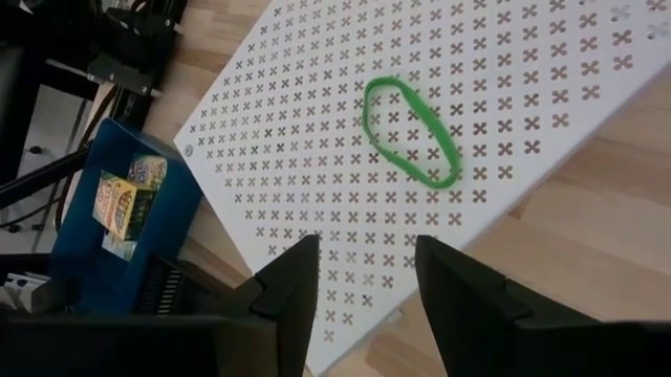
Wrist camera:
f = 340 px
### Which one's further back, the spot at column 632, row 264 or the spot at column 608, row 89? Reply in plain English.
Out of the spot at column 632, row 264 and the spot at column 608, row 89, the one further from the camera is the spot at column 632, row 264.

### Depth reading at the spot at column 127, row 209? Round it. Reply in plain English.
From the viewpoint of this photo, the spot at column 127, row 209 is 44 centimetres away.

### Could you estimate how far the spot at column 338, row 36 is from the camera? Round it. Reply in plain English.
The camera is separated from the spot at column 338, row 36 by 22 centimetres.

